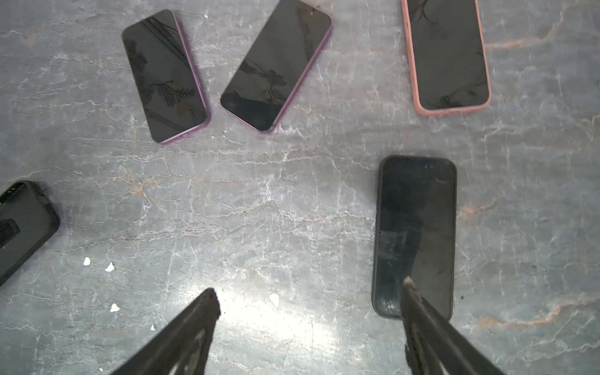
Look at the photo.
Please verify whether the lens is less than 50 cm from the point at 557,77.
Yes.
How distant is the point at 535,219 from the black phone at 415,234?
Approx. 12.1 cm.
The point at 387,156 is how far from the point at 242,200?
Approx. 16.4 cm.
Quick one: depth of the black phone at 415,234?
Approx. 20.8 cm.
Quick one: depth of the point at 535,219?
Approx. 21.0 cm.
